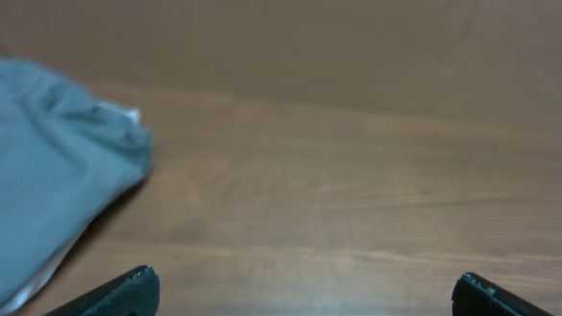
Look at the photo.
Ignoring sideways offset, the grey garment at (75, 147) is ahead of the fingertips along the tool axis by 0.234 meters.
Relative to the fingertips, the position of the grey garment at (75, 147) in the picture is higher.
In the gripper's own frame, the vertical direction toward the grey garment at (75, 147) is down.
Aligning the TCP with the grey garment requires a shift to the left.
